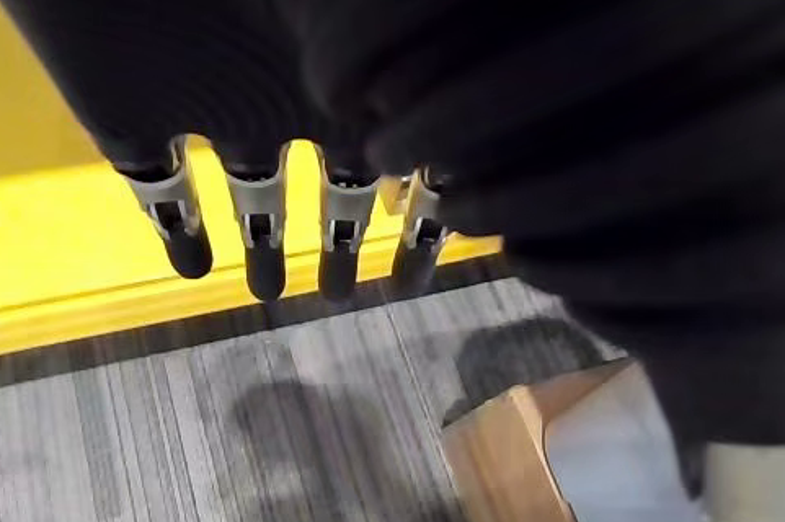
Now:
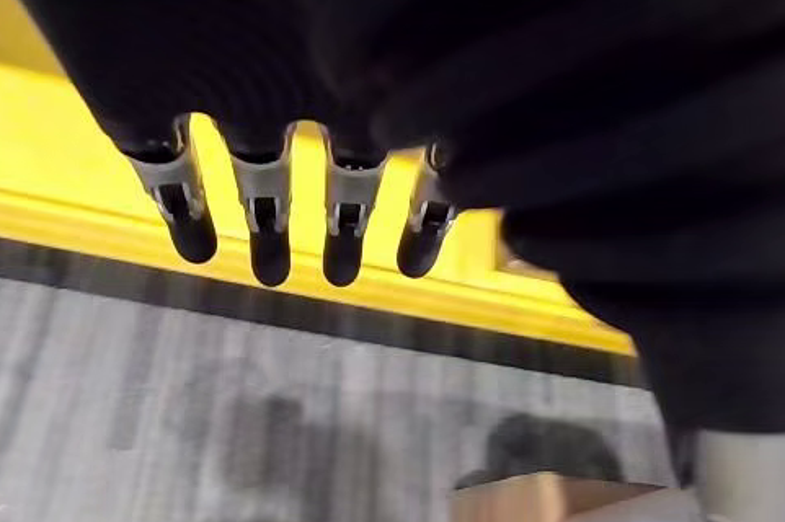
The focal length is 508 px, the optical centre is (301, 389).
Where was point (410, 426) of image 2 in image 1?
[378, 383]
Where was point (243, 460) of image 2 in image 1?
[234, 479]
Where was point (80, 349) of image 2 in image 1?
[34, 437]
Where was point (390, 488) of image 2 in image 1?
[381, 449]
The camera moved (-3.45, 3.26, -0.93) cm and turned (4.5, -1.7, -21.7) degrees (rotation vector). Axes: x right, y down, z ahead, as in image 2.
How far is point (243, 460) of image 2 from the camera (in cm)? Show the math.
Same point in image 1: (234, 479)
Lens distortion: small
Without the rotation = (234, 479) rotated by (-4.5, 1.7, 21.7) degrees = (212, 490)
Parallax in x = 212 - 243 = -31 px
Pixels from centre = 212 - 301 = -89 px
Depth = (focal length * move right - pixels from centre * move ahead) / parallax = (508 * (-3.45) - (-89) * (-0.93)) / (-31) = (-1752.6 - 82.77) / (-31) = -1835.37 / (-31) = 59.2 cm
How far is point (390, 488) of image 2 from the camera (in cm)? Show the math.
Same point in image 1: (381, 449)
Lens distortion: small
Without the rotation = (381, 449) rotated by (-4.5, 1.7, 21.7) degrees = (361, 518)
Parallax in y = 518 - 488 = 30 px
Pixels from centre = 518 - 389 = 129 px
Depth = (focal length * move down - pixels from centre * move ahead) / parallax = (508 * 3.26 - 129 * (-0.93)) / 30 = (1656.08 - (-119.97)) / 30 = 1776.05 / 30 = 59.2 cm
